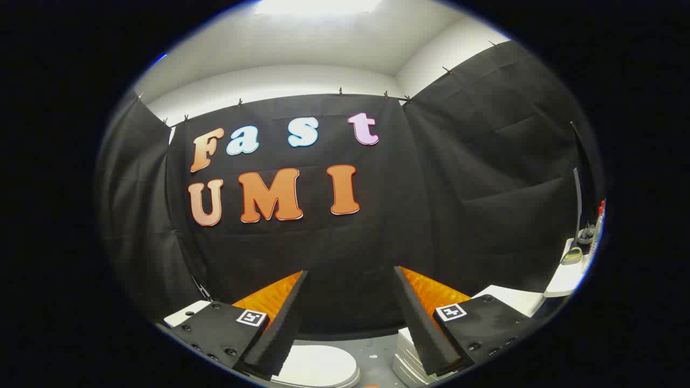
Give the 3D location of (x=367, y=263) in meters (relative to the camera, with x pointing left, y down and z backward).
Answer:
(-0.110, 0.438, -1.020)

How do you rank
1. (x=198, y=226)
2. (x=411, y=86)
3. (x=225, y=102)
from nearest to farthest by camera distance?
(x=198, y=226) → (x=225, y=102) → (x=411, y=86)

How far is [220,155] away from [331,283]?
121.3 cm

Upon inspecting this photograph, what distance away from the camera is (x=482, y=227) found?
830 mm

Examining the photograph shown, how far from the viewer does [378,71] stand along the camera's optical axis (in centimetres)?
179.7

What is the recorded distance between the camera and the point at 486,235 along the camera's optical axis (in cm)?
80.2

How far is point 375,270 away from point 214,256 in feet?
3.563

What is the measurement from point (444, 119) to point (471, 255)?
43.29 inches

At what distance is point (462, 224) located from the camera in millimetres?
958

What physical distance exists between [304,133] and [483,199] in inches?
48.04

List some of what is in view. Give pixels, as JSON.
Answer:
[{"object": "white ledge", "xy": [566, 272]}, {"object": "red cap", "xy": [601, 210]}, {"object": "white rounded toilet lid", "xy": [318, 366]}]

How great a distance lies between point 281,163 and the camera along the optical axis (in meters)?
1.006

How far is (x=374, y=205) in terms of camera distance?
1.085 m

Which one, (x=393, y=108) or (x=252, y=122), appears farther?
(x=393, y=108)

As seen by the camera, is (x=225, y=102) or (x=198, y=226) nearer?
(x=198, y=226)

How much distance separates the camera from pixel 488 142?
754 millimetres

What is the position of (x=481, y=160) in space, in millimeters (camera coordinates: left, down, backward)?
(-810, -284, -839)

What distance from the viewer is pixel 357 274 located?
100.1 centimetres
